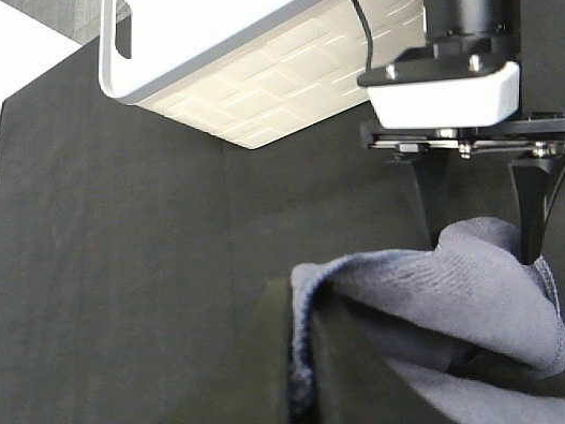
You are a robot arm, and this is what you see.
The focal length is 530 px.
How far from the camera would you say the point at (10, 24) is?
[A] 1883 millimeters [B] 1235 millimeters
B
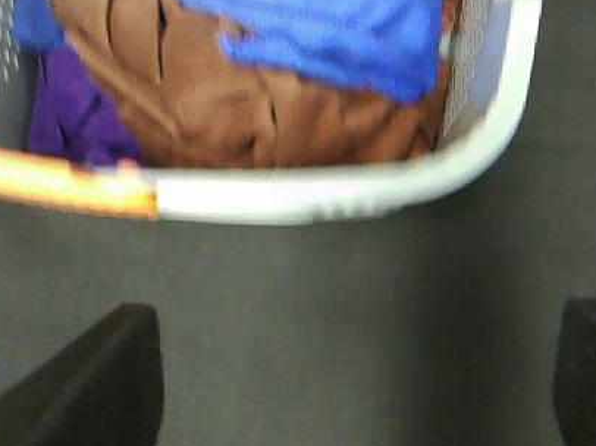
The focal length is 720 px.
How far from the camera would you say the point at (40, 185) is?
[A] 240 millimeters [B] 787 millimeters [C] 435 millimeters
A
